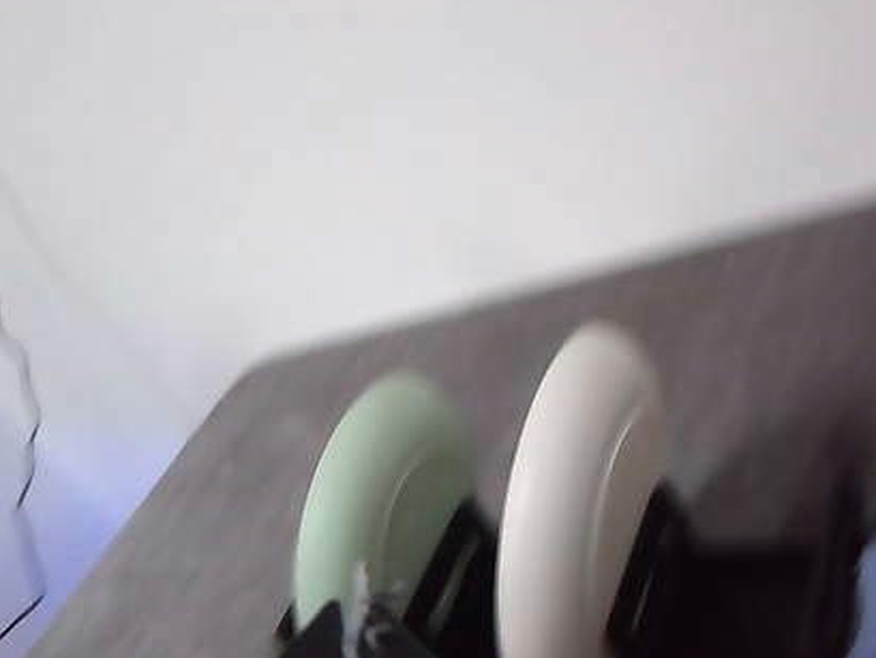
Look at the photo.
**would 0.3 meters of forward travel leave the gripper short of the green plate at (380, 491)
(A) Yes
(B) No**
(A)

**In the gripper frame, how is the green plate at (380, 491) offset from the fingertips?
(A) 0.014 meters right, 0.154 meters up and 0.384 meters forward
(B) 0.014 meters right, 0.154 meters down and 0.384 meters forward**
(B)

